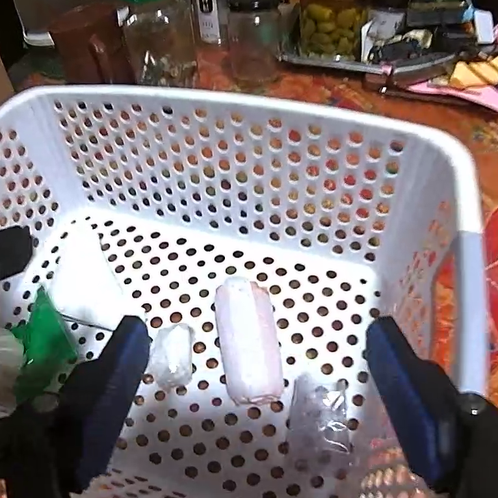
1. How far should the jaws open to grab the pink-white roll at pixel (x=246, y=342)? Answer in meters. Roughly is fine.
It measures about 0.03 m.
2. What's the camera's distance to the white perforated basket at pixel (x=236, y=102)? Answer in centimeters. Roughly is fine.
I'd say 22 cm.
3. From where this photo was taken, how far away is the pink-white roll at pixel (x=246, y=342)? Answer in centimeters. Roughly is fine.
Approximately 22 cm.
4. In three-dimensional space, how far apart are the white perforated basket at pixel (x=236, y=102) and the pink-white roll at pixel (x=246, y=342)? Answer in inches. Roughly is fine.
5 in
